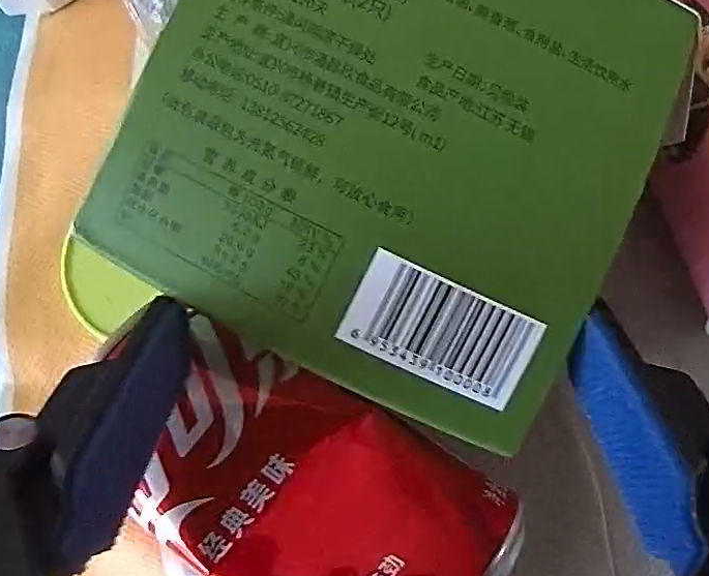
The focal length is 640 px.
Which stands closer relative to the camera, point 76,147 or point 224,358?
point 224,358

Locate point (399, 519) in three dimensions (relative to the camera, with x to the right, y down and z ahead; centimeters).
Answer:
(0.8, 4.5, 11.7)

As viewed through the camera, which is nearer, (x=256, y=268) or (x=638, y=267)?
(x=256, y=268)

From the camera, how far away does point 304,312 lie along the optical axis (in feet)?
0.372

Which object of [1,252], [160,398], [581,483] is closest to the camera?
[160,398]

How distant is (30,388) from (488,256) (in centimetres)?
14.6

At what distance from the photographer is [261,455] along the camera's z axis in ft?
0.396

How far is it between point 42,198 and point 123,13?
0.078 metres

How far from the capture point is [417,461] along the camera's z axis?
0.122 metres

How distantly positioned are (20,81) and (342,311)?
0.175m

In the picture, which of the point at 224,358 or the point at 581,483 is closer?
the point at 224,358

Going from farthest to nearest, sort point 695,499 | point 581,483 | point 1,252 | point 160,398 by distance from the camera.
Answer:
point 1,252
point 581,483
point 160,398
point 695,499

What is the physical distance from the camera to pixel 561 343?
11.2cm

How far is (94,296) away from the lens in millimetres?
176

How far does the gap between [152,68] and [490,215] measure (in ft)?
0.220

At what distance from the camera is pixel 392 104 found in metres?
0.108

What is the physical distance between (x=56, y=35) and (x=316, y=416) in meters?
0.185

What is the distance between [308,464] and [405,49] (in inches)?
3.14

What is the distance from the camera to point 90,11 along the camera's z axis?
215 millimetres

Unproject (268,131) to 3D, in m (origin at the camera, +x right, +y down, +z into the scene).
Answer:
(-0.015, -0.027, 0.109)

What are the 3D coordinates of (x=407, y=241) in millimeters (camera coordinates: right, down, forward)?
(9, -8, 111)

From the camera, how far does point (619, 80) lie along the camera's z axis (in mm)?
106

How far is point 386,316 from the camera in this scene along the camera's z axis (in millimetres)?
113
